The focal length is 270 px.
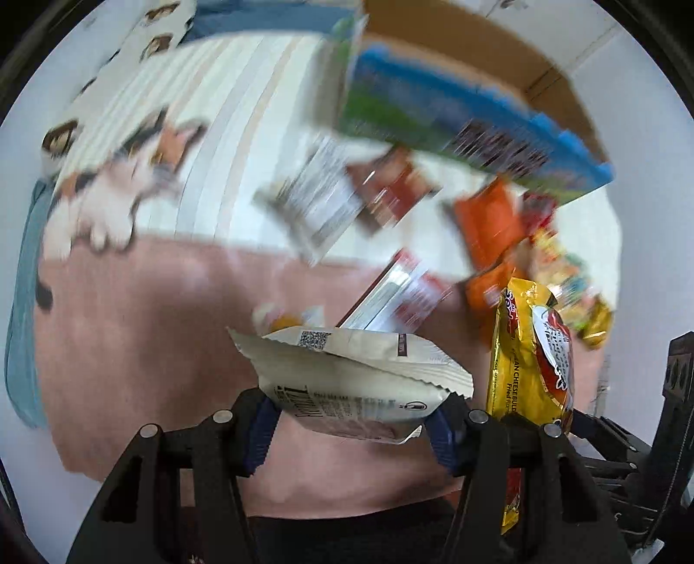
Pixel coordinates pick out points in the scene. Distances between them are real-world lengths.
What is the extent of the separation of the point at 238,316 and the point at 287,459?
135 millimetres

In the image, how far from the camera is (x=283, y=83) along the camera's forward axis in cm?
22.2

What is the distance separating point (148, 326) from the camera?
177mm

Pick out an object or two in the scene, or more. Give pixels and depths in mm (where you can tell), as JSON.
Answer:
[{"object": "pink mat", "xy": [130, 330], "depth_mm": 171}, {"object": "silver packet", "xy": [317, 204], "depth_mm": 219}, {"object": "cat-print cloth", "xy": [122, 174]}, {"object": "open cardboard box", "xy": [456, 100], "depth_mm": 170}, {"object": "cream chocolate cookie packet", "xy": [347, 382], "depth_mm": 84}]

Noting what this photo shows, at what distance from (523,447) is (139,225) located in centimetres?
28.7

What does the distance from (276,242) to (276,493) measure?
0.243m

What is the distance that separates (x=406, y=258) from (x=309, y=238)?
0.088 meters

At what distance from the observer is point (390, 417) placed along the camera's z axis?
9.2 cm

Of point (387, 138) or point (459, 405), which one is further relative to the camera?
point (387, 138)

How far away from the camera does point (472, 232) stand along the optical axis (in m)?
0.252

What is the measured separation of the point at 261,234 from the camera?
0.688ft

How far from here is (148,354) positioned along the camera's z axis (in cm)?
17.5

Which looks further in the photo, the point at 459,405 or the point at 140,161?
the point at 140,161

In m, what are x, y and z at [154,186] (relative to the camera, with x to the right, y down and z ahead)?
(-0.173, -0.095, 0.176)

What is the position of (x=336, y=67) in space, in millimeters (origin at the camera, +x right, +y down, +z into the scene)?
(-14, -279, 240)

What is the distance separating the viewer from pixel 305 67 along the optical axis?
9.06 inches

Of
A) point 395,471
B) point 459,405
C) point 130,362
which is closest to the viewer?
point 459,405

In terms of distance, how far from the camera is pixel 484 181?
0.862 ft
